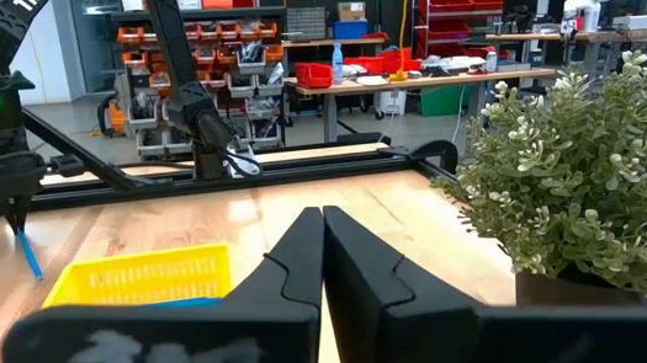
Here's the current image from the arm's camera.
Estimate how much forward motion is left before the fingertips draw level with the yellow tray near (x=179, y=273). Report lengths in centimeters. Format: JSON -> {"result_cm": 22.2}
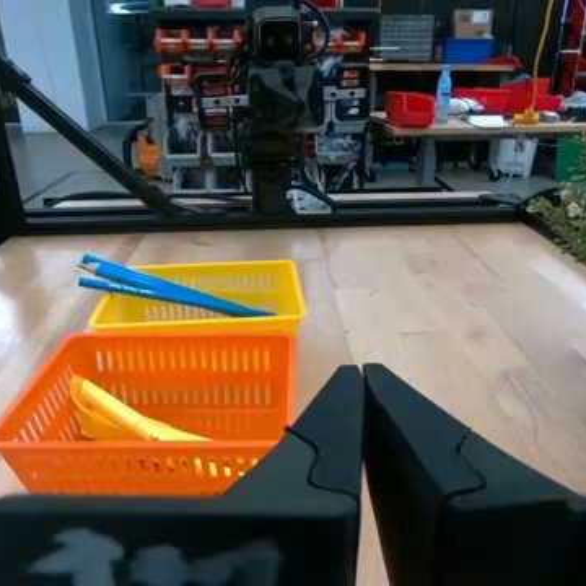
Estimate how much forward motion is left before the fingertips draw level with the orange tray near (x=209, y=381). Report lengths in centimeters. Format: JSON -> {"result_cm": 21.6}
